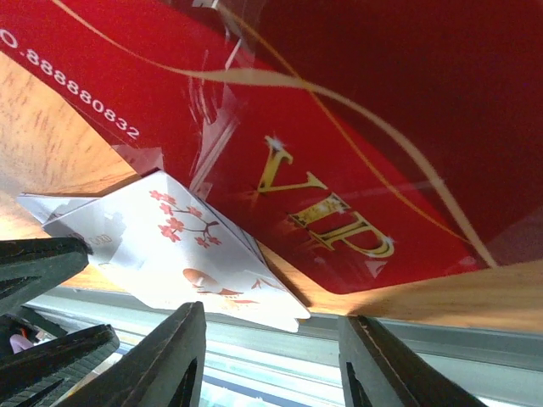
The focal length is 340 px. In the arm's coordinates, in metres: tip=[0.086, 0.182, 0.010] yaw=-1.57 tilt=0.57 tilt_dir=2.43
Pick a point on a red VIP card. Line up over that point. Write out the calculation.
Red VIP card: pixel (365, 136)
Spot straight below the gripper: (273, 313)
Gap right in the picture ≈ 0.012 m
Gap up in the picture ≈ 0.069 m
Picture right, in the arm's axes = (cos(yaw), sin(yaw)) = (cos(-1.57), sin(-1.57)) = (0.001, -1.000)
Picture up, in the arm's axes = (-sin(yaw), cos(yaw)) = (1.000, 0.001)
Move = gap right * picture right + gap up * picture up = 0.012 * (0.001, -1.000) + 0.069 * (1.000, 0.001) = (0.069, -0.012) m
Target = tip + move = (0.086, 0.182) + (0.069, -0.012) = (0.155, 0.170) m
Length of the move = sqrt(0.069^2 + (-0.012)^2) = 0.070 m
Lined up before the move (within 0.02 m)? 0.070 >= 0.02, so no
